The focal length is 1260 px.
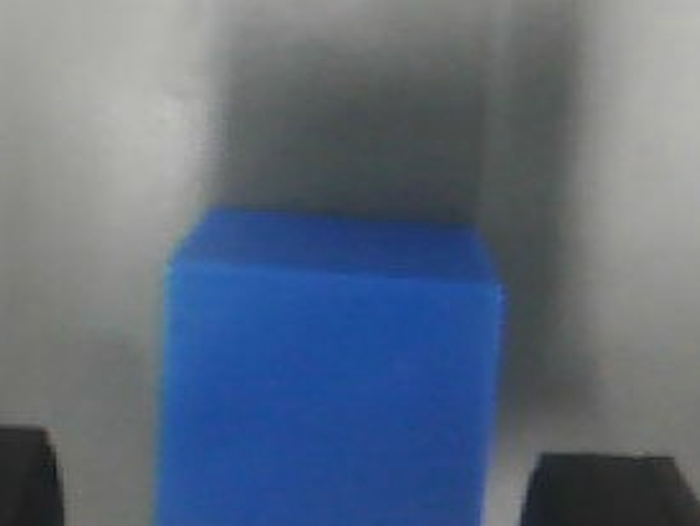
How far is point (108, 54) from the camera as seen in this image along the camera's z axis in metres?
0.156

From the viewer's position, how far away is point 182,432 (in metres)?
0.135

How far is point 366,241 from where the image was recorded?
15.0 centimetres

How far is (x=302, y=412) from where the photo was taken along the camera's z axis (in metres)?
0.135

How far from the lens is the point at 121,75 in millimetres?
157

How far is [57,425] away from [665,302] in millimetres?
81

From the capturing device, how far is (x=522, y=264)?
0.540 feet

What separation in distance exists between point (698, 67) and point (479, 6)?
0.092 feet

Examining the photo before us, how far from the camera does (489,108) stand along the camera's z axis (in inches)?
6.29

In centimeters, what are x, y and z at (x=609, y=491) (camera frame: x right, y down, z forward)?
(2.3, 2.0, 11.4)

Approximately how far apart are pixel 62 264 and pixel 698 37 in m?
0.085

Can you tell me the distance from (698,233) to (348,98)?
1.88 inches

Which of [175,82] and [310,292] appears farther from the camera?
[175,82]

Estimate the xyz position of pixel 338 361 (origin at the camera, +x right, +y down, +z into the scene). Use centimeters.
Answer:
(-0.1, 1.0, 13.4)

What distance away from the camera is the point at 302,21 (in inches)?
6.15

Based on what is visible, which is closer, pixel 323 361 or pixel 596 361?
pixel 323 361

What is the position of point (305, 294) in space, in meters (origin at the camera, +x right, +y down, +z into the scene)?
(-0.005, 0.003, 0.132)

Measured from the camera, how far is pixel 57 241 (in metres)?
0.161

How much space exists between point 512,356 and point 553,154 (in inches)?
1.06

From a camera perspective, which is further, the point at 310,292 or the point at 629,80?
the point at 629,80
